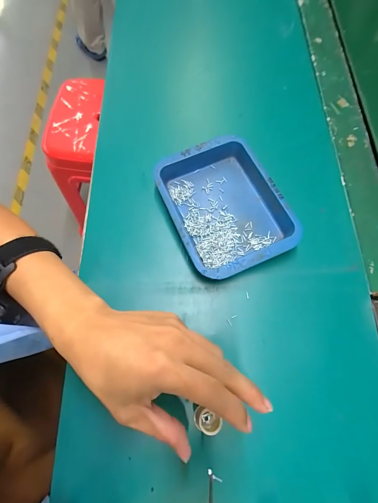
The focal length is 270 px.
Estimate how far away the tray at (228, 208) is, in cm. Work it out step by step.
Edge pixels: (200, 143), (256, 265)
Actual span ≈ 15.1 cm
Span in pixels = √((256 - 200)² + (265 - 143)²) = 134 px
Distance = focal length · actual span / span in pixels = 270 · 15.1 / 134 = 30.4 cm
